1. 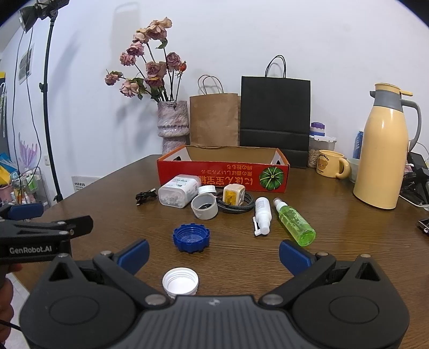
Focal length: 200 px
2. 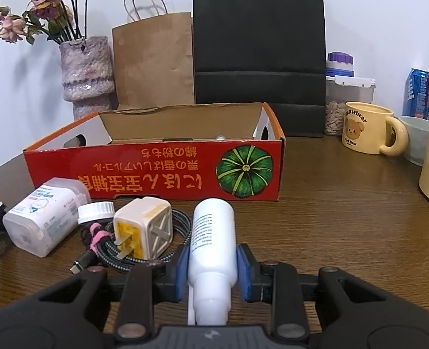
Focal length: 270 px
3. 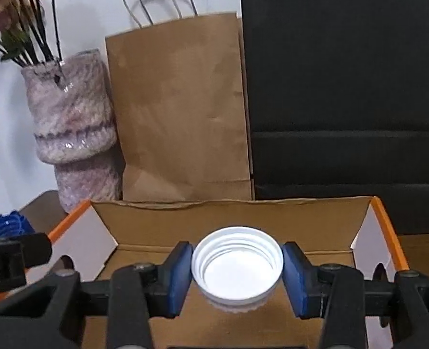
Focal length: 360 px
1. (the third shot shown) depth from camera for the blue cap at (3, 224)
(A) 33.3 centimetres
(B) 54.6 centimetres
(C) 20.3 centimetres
(C)
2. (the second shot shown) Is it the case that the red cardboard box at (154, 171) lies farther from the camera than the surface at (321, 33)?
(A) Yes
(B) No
(B)
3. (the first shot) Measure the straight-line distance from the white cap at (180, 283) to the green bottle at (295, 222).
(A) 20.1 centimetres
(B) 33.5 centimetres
(A)
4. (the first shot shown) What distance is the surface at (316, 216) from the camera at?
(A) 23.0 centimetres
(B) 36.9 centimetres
(B)
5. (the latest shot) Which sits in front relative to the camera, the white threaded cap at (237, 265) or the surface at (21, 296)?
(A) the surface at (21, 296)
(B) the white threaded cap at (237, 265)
(A)
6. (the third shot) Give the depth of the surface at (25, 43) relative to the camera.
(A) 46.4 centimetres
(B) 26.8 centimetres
(A)
